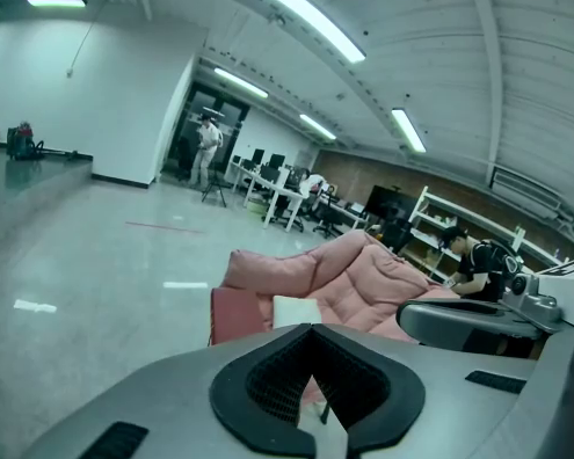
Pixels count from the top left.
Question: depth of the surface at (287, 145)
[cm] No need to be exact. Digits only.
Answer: 510

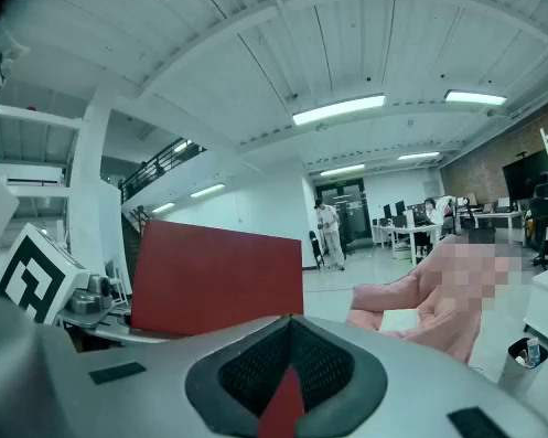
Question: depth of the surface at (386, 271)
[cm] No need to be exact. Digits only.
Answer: 244

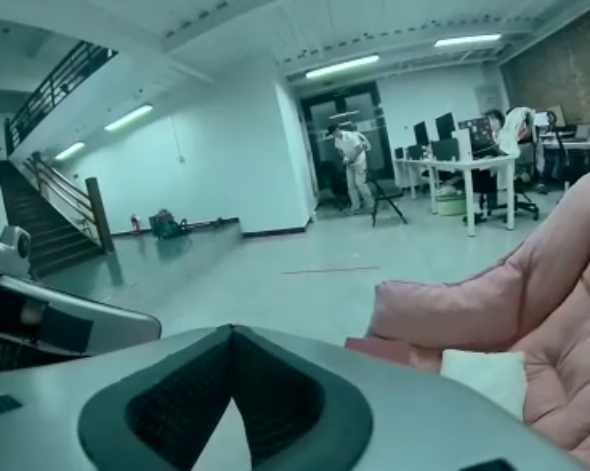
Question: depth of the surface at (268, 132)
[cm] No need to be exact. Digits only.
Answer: 328

